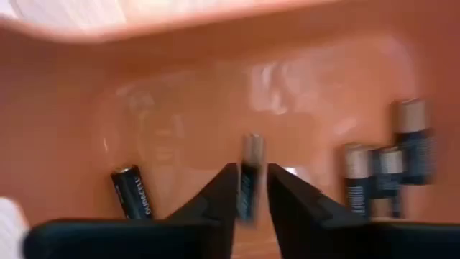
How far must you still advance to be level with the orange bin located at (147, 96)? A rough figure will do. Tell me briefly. 4 cm along the approach axis.
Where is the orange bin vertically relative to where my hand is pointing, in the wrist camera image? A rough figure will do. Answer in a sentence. I'd say 3 cm up.
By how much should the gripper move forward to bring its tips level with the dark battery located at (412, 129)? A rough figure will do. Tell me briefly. 3 cm from the fingertips.
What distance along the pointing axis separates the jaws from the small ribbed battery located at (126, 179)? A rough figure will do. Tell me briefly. 2 cm forward.
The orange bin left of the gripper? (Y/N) Y.
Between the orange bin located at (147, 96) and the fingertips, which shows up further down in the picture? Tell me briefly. The fingertips are further down in the picture.
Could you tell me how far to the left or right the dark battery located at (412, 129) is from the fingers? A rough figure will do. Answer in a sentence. I'd say 9 cm to the right.
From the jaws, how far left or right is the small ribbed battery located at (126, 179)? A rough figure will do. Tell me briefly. 7 cm to the left, more or less.
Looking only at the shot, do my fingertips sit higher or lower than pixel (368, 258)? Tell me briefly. In the shot, the fingertips appear higher than pixel (368, 258).
